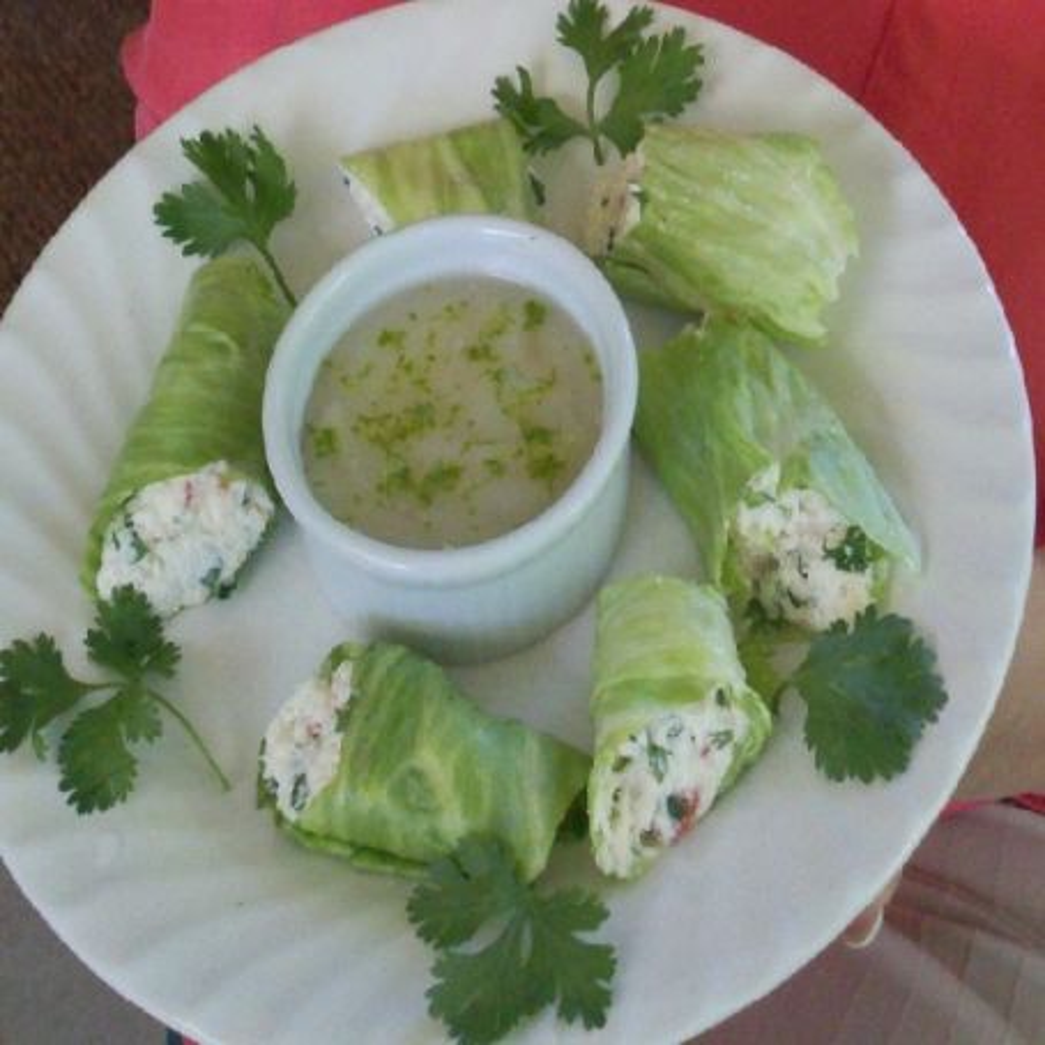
length of the green lettuce leaf at column 201, row 392 = 3 inches
length of the rolled lettuce wrap at column 196, row 449 = 3 inches
the white ceramic ramekin real width = 4 inches
the dipping sauce est. width = 3 inches
the white ceramic ramekin distance from lens = 20 inches
proximity winner the cilantro sprig at column 231, row 199 vs the shredded crab meat at column 666, row 781 = The shredded crab meat
